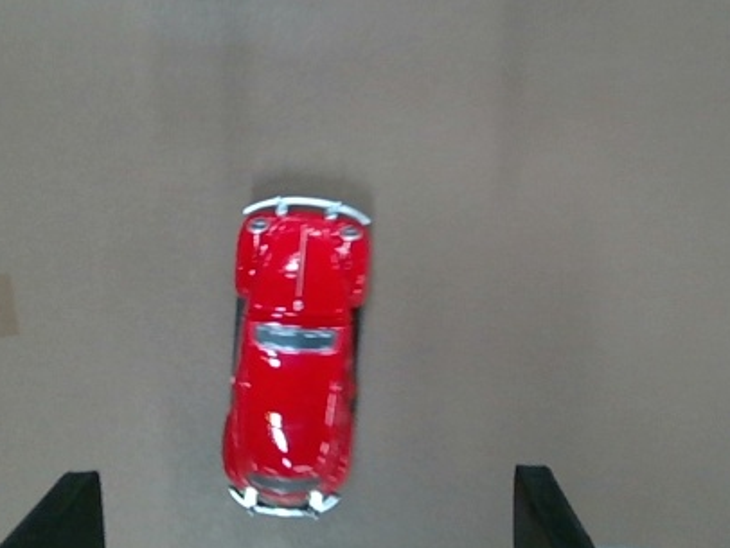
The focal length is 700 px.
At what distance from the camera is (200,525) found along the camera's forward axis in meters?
0.273

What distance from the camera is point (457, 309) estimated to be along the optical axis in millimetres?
261

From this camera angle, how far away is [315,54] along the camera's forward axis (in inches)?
9.31

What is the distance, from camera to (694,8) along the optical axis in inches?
9.47

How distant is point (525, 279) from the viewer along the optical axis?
0.851 feet

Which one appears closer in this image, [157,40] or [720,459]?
[157,40]

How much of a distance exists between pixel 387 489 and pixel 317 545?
35mm

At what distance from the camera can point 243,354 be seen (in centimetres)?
23.6

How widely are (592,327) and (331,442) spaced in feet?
0.348

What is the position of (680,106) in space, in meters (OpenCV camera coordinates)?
(0.114, -0.060, 0.248)

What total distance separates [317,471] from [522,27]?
0.558 ft

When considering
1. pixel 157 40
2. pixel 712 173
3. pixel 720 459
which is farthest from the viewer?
pixel 720 459

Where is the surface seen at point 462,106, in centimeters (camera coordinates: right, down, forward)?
(3.5, -5.9, 24.4)

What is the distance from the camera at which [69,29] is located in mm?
229

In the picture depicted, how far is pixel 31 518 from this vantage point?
0.132 m

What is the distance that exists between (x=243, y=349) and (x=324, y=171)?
0.068 metres

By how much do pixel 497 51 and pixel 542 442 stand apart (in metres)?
0.149

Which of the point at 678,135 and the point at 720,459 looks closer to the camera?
the point at 678,135

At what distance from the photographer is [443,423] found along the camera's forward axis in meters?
0.270

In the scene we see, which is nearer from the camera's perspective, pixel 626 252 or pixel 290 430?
pixel 290 430

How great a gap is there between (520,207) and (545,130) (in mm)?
29

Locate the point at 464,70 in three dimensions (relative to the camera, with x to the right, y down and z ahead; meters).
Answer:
(0.035, -0.072, 0.241)

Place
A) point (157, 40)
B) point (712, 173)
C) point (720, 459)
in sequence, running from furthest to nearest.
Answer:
point (720, 459) > point (712, 173) > point (157, 40)
